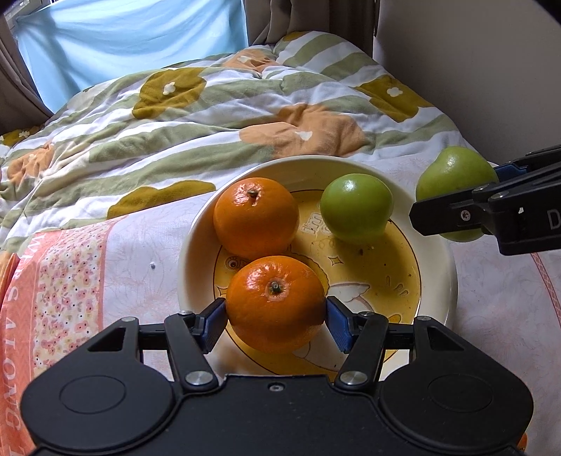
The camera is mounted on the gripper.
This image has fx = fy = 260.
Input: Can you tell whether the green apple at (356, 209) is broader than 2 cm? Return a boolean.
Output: true
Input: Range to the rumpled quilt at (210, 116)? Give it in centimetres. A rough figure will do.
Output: roughly 61 cm
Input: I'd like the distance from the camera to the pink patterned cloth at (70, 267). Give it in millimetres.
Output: roughly 210 mm
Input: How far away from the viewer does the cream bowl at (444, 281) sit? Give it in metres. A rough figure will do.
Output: roughly 0.16 m
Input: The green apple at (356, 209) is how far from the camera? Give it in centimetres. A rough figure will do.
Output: roughly 17 cm
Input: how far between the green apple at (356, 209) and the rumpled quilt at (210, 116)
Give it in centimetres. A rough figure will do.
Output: roughly 58 cm
